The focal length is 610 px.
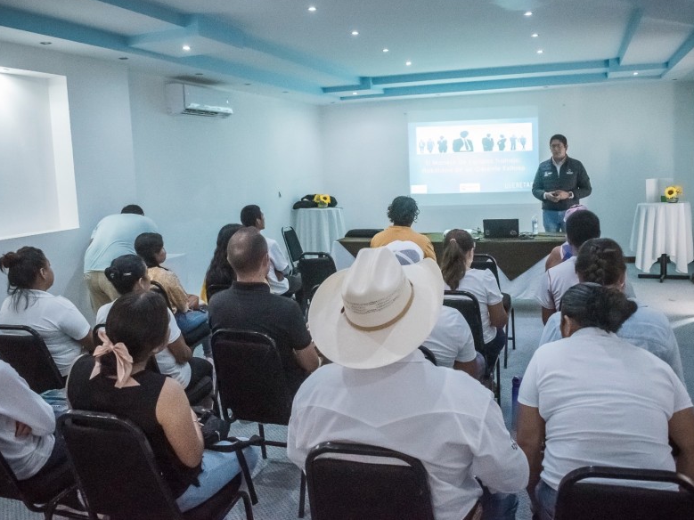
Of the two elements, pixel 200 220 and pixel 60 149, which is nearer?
pixel 60 149

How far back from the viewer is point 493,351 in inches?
133

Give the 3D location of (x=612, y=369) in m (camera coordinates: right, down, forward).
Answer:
(0.70, 0.29, 1.61)

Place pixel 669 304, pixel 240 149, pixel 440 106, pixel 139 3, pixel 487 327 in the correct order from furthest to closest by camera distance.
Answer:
pixel 440 106 → pixel 240 149 → pixel 669 304 → pixel 139 3 → pixel 487 327

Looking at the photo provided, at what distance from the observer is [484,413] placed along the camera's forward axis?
1389 millimetres

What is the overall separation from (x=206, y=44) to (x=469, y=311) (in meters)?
3.61

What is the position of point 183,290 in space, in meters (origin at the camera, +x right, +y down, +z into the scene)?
(-1.01, 0.19, 3.72)

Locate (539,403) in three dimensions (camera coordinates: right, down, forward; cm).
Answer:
(53, 40, 168)

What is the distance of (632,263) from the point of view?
8884 millimetres

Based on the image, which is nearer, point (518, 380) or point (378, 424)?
point (378, 424)

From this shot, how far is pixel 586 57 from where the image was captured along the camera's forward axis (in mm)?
7569

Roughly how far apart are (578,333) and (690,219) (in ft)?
22.8

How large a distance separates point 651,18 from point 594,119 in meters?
4.18

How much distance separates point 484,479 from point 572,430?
1.00 ft

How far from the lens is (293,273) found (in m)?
6.25

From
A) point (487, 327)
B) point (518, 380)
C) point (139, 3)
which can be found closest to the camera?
point (518, 380)

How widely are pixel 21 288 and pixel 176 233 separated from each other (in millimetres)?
3793

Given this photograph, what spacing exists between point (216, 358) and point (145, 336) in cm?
85

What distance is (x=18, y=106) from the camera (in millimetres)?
4908

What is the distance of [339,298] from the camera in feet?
5.70

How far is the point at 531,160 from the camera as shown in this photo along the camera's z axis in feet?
30.0

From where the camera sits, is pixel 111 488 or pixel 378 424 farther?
pixel 111 488

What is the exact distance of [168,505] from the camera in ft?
5.79
